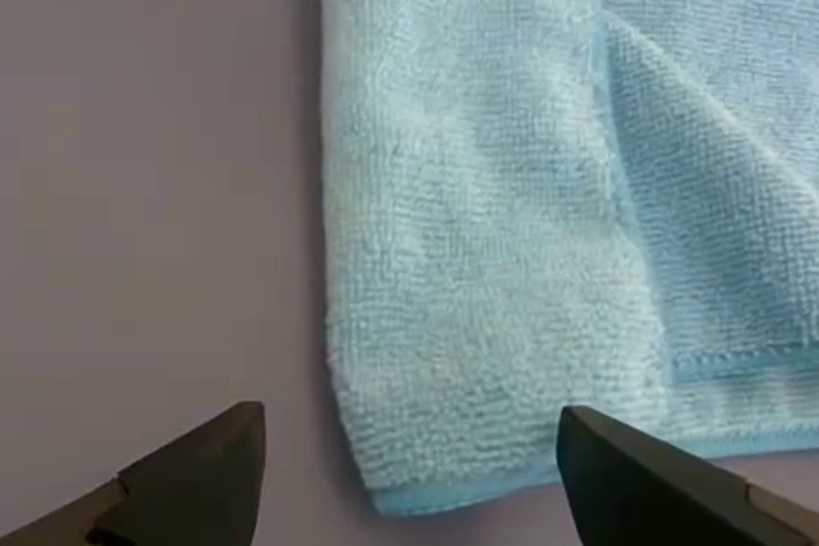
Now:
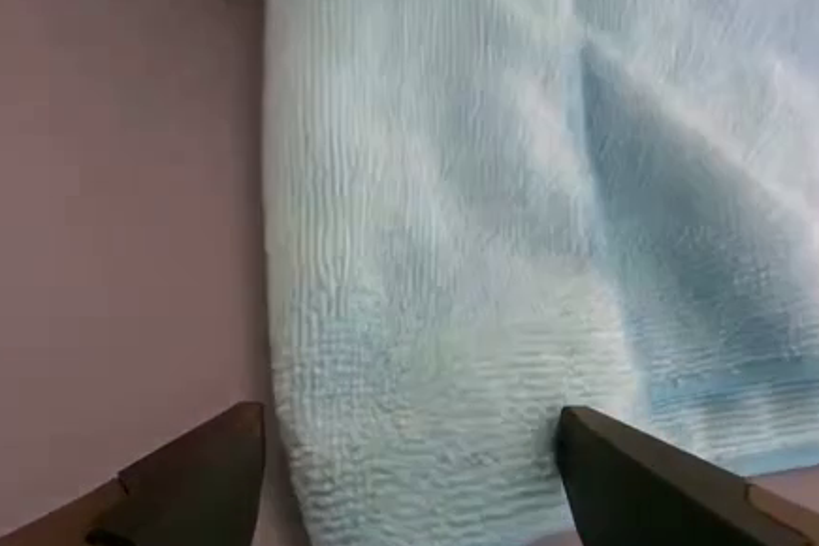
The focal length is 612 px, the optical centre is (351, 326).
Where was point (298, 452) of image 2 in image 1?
[345, 393]
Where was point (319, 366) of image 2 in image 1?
[364, 321]
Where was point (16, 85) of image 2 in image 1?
[99, 58]
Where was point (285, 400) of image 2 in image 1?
[335, 350]
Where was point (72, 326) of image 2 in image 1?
[142, 275]
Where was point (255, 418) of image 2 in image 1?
on the gripper
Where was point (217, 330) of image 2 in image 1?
[269, 287]
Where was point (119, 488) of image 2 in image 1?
on the gripper
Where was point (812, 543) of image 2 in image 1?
on the gripper
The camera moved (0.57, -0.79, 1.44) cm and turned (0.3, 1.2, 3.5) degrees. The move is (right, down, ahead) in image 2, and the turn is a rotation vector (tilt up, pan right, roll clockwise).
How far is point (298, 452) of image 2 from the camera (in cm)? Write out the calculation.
In image 1: (345, 393)
Lens distortion: small
With the camera's turn undone = (345, 393) rotated by (-0.3, -1.2, -3.5) degrees = (336, 397)
Parallax in y = 397 − 452 = -55 px
Pixels from centre = 397 − 326 = 71 px
Depth = (focal length × move down − pixels from centre × move ahead) / parallax = (612 × (-0.79) − 71 × 1.44) / (-55) = (-483.48 − 102.24) / (-55) = -585.72 / (-55) = 10.6 cm
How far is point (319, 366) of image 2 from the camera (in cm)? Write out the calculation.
In image 1: (364, 321)
Lens distortion: small
With the camera's turn undone = (364, 321) rotated by (-0.3, -1.2, -3.5) degrees = (351, 324)
Parallax in y = 324 − 366 = -42 px
Pixels from centre = 324 − 326 = -2 px
Depth = (focal length × move down − pixels from centre × move ahead) / parallax = (612 × (-0.79) − (-2) × 1.44) / (-42) = (-483.48 − (-2.88)) / (-42) = -480.6 / (-42) = 11.4 cm
